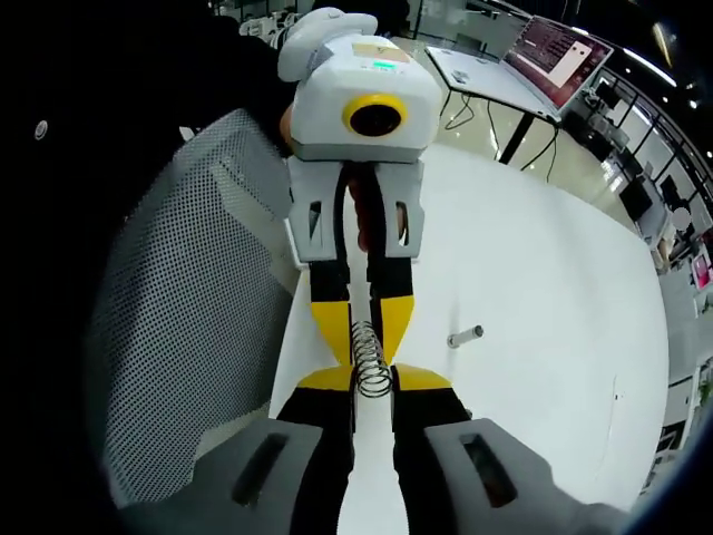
> Find the distance between pixel (x=344, y=116) and pixel (x=361, y=96).
[a] 2.4 cm [b] 1.3 cm
[b] 1.3 cm
> From the camera's point of view, is pixel (x=299, y=250) more than 20 cm away?
[a] No [b] Yes
[a] No
> How far is pixel (x=250, y=303) located from pixel (x=196, y=388)?
[a] 7.0 cm [b] 4.6 cm [c] 16.2 cm [d] 10.6 cm
[d] 10.6 cm
> What depth would a depth sensor at the camera report for pixel (x=196, y=388)?
[a] 7.4 cm [b] 15.0 cm
[b] 15.0 cm
> Between pixel (x=250, y=303) and pixel (x=407, y=66), which is nearer the lens?
[a] pixel (x=407, y=66) [b] pixel (x=250, y=303)
[a] pixel (x=407, y=66)
